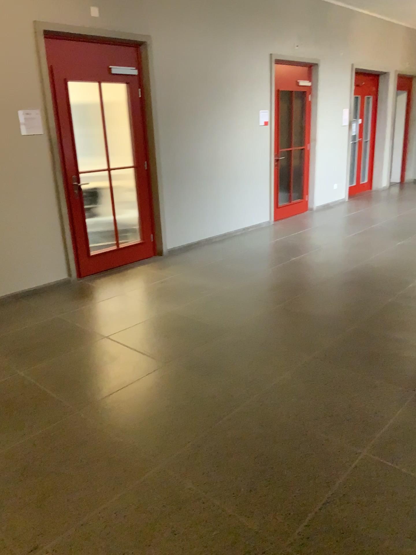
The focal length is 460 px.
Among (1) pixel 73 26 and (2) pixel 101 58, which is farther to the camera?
(2) pixel 101 58

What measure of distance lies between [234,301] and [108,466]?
7.23 feet

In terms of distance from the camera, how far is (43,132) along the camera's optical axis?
171 inches

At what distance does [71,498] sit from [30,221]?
304cm

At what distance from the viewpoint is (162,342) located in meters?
3.42

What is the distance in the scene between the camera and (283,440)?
2.29m

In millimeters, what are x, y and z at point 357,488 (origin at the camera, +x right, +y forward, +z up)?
(643, 1969, -925)

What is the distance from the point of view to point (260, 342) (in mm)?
3361

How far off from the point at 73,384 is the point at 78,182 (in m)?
2.50

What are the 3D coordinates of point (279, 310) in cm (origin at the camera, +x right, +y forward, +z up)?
(62, 392, -33)

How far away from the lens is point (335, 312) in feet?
12.5

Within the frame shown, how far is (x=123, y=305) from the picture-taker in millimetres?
4156

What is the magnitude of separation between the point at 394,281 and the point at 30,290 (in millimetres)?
3549

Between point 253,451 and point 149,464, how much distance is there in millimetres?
500

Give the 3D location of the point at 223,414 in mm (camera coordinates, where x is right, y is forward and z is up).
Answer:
(88, 2527, -783)

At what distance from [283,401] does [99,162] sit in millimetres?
3333

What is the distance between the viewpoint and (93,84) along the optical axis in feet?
15.3

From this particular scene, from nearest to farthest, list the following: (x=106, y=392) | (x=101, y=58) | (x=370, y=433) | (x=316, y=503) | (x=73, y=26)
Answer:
(x=316, y=503)
(x=370, y=433)
(x=106, y=392)
(x=73, y=26)
(x=101, y=58)

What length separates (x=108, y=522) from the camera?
1.85 metres

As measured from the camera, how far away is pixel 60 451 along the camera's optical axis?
7.47 ft

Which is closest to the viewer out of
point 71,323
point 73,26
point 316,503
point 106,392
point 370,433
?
point 316,503

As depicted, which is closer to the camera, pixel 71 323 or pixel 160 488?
pixel 160 488

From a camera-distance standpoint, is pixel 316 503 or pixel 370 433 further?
pixel 370 433
